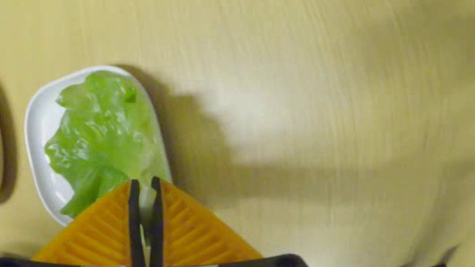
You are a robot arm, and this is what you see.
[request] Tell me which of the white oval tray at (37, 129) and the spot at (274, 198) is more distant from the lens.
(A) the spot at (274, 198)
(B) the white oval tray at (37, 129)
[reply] B
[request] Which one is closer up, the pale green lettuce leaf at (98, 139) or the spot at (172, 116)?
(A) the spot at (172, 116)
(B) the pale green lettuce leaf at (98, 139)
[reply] B
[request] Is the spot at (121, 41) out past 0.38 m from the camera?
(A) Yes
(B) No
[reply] B
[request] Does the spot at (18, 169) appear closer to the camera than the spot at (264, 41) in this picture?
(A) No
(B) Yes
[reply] A
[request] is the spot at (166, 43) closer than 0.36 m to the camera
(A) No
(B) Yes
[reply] B
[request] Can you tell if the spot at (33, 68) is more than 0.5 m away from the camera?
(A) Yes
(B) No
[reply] B
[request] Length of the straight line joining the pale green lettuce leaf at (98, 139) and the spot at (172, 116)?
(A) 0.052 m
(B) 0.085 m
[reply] A
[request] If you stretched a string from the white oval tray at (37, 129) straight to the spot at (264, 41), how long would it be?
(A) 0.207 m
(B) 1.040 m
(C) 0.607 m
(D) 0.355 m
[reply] A
